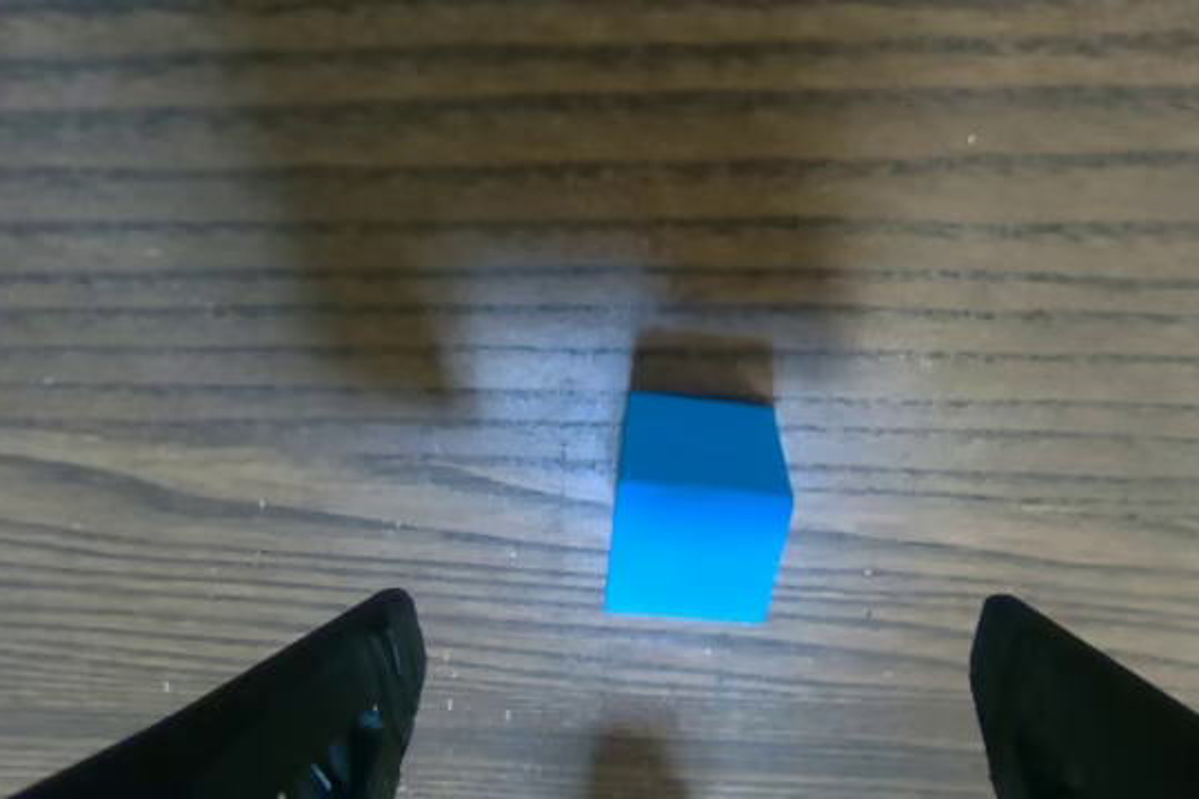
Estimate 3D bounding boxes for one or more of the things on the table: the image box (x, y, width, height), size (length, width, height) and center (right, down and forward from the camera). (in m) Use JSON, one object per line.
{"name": "blue cube", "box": [606, 393, 187, 231], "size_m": [0.026, 0.025, 0.028], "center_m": [0.015, 0.016, 0.119]}

